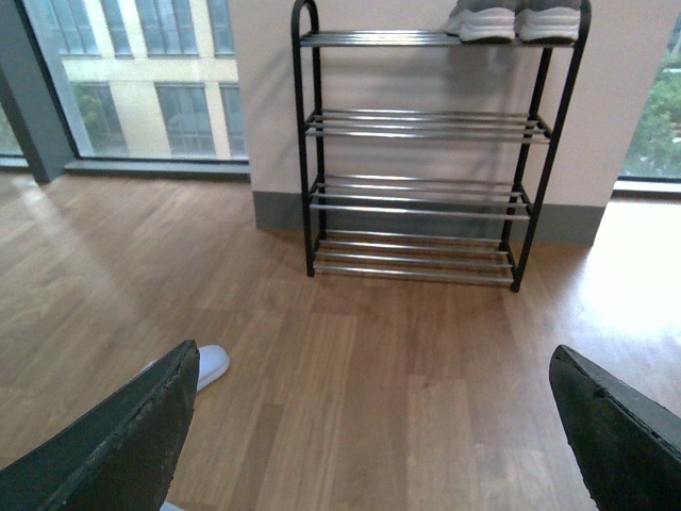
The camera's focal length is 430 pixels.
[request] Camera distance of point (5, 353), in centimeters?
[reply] 80.1 centimeters
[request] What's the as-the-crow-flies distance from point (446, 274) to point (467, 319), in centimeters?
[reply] 13.6 centimeters
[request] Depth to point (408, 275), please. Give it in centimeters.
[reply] 96.9 centimeters
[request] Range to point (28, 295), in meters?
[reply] 0.940 meters
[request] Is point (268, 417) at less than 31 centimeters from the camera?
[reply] No
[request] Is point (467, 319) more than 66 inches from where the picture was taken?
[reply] No
